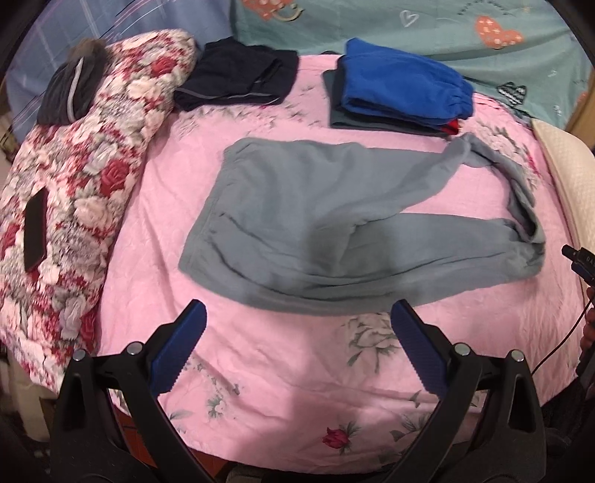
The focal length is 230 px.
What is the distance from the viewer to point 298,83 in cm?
42.4

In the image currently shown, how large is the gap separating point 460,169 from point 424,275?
230 mm

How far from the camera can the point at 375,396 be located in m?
0.189

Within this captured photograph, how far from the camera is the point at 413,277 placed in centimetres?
24.5

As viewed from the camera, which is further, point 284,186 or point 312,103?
point 312,103

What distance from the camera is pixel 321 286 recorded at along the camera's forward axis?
0.249 m

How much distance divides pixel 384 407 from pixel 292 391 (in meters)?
0.102

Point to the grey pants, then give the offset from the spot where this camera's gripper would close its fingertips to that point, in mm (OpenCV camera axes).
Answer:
(316,215), offset (26, -63, 164)

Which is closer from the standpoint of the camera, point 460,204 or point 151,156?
point 460,204

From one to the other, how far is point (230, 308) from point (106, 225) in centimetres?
25.7

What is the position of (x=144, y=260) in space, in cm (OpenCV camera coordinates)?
(-22.6, 3.4, 28.2)

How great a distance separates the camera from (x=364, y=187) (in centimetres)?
31.2

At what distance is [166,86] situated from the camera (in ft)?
1.130

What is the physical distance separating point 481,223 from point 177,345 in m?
0.402

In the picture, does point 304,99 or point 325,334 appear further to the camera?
point 304,99

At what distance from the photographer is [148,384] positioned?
0.051 m

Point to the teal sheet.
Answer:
(446, 33)

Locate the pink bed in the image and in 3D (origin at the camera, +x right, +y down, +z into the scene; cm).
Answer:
[282, 401], at (-1.5, 17.2, 19.5)

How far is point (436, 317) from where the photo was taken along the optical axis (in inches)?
8.90

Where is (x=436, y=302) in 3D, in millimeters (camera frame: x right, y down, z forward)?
(171, 80, 235)
